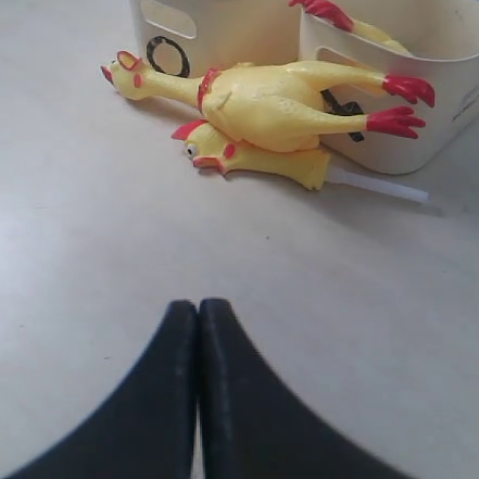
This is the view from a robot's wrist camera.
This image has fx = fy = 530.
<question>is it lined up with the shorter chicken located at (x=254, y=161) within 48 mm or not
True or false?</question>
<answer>False</answer>
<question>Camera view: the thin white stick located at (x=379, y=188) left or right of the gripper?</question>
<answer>Right</answer>
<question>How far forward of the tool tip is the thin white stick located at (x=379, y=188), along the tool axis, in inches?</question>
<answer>15.2 in</answer>
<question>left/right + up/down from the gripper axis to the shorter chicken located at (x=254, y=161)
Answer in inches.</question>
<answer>Right by 2.5 in, then down by 3.3 in</answer>
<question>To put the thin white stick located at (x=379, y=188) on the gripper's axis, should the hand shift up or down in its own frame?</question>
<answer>Down</answer>
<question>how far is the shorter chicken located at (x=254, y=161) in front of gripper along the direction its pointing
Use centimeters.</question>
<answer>41.6 cm</answer>
